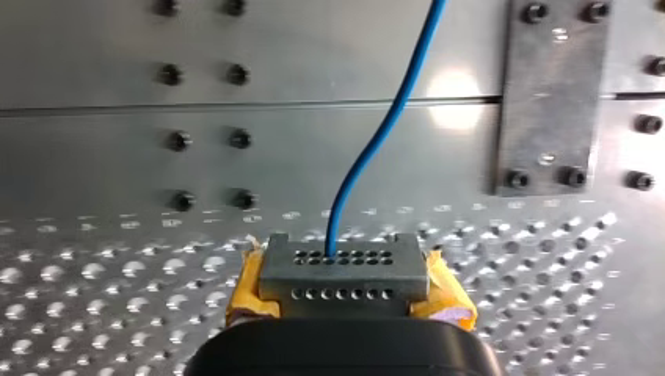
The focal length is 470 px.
So which is further, point [590, 345] or point [403, 248]?
Point [590, 345].
At what distance from the camera does point [524, 213] appear?
Around 25.6 centimetres.
Where along the depth axis is point [232, 263], counting from the camera?
Around 24.7 centimetres.
Tell me the distance from the camera to point [115, 104].
Around 22.2 centimetres.
How far off is point [254, 144] from whoever took this picture?
Around 23.2 centimetres.
